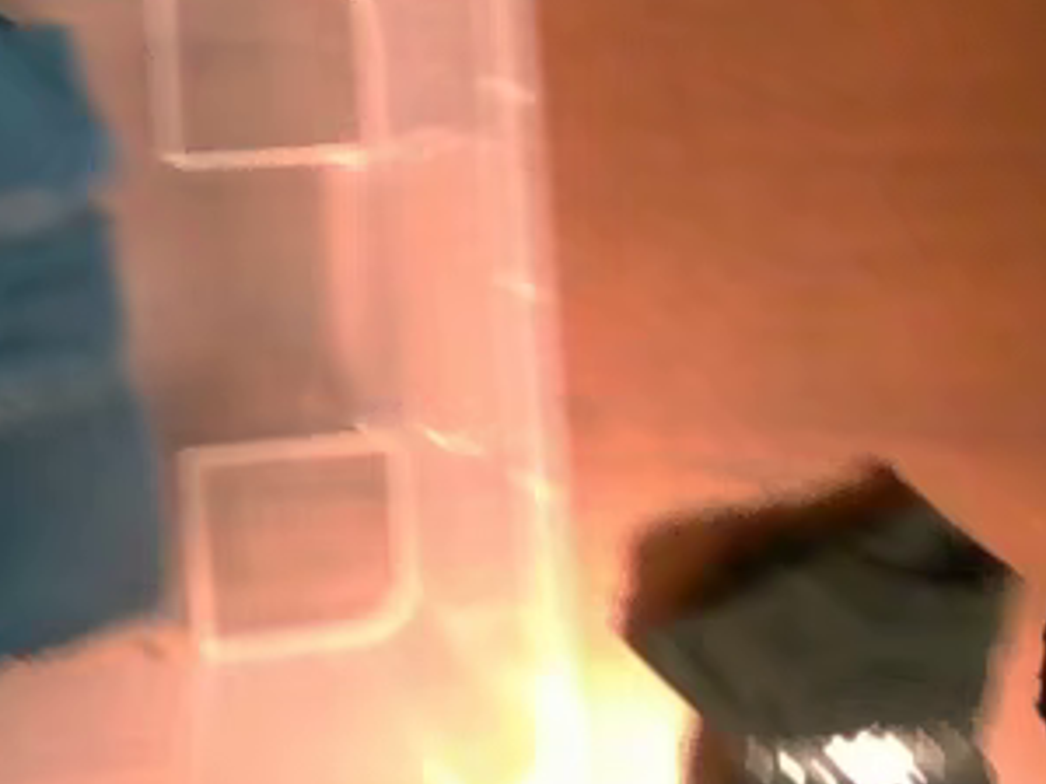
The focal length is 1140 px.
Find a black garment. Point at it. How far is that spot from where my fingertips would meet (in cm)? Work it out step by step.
Where the fingertips would meet: at (410, 654), depth ≈ 9.5 cm
Black garment: at (837, 649), depth ≈ 42.3 cm
Ahead = object depth - fingertip depth = 42.3 - 9.5 = 32.8 cm
Right of the fingertips ≈ 15.9 cm
Down from the fingertips ≈ 11.9 cm
Total distance = √(ahead² + right² + down²) = √(32.8² + 15.9² + 11.9²) = 38.3 cm
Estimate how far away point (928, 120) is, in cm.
47.8
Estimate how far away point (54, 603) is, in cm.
32.9
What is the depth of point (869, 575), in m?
0.431
